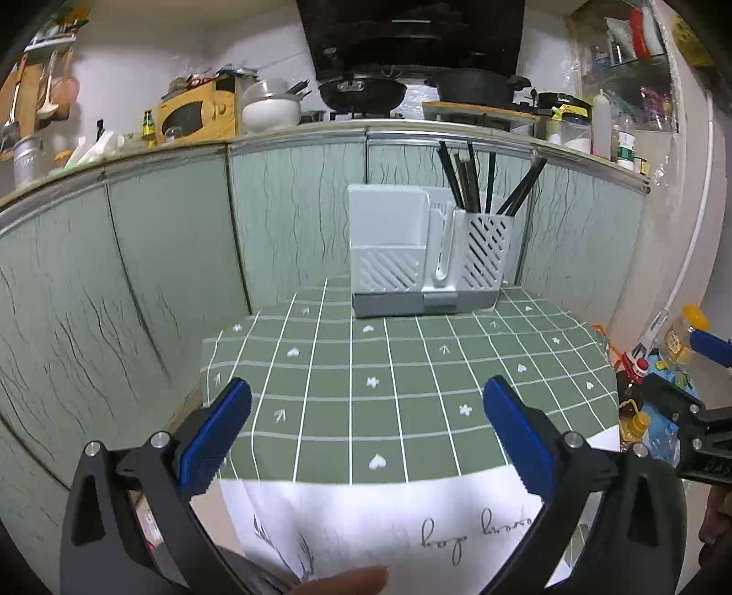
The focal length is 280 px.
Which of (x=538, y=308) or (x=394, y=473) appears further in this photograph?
(x=538, y=308)

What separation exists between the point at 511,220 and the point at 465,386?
0.795ft

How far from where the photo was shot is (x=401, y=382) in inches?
12.09

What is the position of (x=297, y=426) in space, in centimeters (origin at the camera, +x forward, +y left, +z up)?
(25.4, 6.8, -12.2)

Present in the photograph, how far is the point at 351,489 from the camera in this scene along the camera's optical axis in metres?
0.198

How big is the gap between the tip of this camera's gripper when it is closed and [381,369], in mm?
201

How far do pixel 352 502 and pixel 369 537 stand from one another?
1.39 inches

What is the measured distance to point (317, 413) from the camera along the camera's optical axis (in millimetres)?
269

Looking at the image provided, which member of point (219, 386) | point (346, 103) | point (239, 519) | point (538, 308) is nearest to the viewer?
point (239, 519)

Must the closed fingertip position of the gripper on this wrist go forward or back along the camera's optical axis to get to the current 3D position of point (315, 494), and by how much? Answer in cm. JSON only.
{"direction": "forward", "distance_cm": 6.1}

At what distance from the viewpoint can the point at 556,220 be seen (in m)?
0.617

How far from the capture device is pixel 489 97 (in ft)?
2.215

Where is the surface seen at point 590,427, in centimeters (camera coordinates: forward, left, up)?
(22.2, -26.0, -14.4)

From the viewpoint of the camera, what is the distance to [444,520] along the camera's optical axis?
169 mm

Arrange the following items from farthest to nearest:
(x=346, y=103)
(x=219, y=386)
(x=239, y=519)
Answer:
(x=346, y=103) → (x=219, y=386) → (x=239, y=519)

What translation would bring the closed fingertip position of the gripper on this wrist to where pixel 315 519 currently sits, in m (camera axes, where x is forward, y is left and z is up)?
(0.042, 0.040, -0.138)

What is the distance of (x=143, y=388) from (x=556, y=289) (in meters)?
1.174

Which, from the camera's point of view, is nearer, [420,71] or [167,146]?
[167,146]

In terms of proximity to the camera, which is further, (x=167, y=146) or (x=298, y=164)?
(x=298, y=164)

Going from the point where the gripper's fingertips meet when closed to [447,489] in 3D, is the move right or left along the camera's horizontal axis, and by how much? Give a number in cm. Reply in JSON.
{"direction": "right", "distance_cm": 7.1}

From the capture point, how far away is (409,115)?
1.053 metres

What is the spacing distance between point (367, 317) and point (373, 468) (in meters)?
0.238

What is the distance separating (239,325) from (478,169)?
0.650 m

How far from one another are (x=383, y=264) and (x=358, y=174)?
1.418 feet

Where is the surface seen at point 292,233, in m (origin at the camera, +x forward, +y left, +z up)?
(0.823, 0.223, 0.214)

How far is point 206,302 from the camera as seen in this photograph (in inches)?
30.21

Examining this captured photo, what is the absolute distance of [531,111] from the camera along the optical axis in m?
0.657
